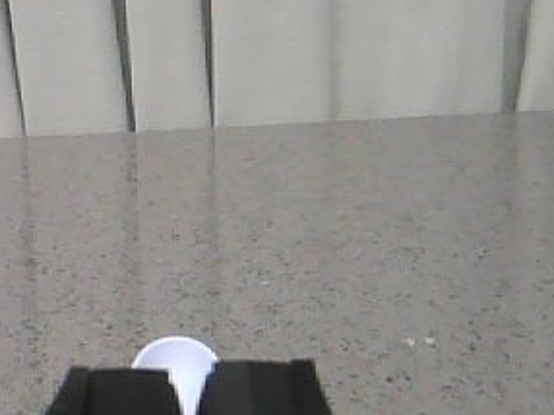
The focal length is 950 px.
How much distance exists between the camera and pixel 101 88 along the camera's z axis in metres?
0.706

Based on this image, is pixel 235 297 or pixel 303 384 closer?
pixel 303 384

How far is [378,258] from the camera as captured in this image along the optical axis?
49.8 cm

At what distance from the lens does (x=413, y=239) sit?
521mm

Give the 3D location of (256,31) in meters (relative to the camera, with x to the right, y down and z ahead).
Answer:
(-0.015, -0.130, 0.706)

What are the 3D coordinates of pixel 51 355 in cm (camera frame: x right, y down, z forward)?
(-9.6, 6.3, 40.2)

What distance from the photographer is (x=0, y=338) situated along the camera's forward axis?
0.417 metres

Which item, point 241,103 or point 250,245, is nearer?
point 250,245

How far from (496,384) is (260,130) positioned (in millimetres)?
369

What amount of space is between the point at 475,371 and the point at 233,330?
0.103 metres

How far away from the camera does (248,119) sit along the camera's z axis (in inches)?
28.80

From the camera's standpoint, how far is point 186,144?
2.253 ft

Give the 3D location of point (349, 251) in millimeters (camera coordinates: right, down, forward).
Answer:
(38, 23, 507)

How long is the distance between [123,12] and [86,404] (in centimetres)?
62.0

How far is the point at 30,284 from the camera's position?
1.541ft

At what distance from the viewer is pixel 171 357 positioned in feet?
1.179

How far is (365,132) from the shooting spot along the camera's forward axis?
708 millimetres

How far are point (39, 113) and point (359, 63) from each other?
0.248 m

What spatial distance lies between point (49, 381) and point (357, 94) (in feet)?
1.414

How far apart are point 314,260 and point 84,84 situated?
288mm

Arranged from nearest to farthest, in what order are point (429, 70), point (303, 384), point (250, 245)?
1. point (303, 384)
2. point (250, 245)
3. point (429, 70)

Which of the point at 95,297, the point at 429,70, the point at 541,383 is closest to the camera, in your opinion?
the point at 541,383

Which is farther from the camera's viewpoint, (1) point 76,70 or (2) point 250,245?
(1) point 76,70
